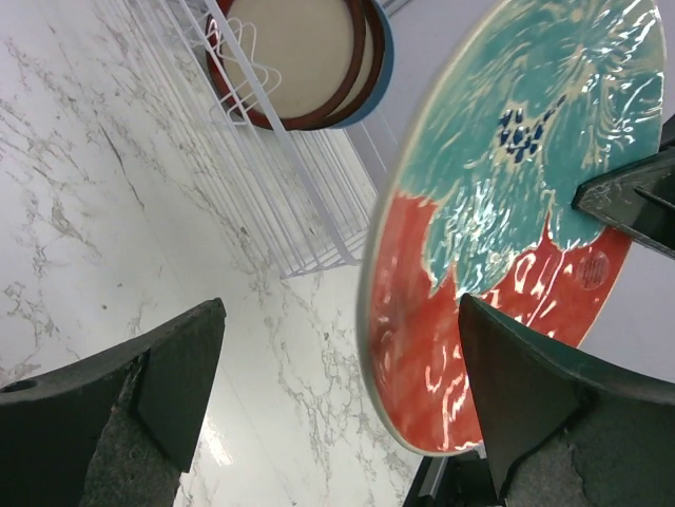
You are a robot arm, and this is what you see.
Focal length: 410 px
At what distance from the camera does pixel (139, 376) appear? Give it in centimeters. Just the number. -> 8.9
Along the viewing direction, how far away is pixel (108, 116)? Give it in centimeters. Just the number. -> 38.2
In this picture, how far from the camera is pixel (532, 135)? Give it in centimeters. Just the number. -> 17.4
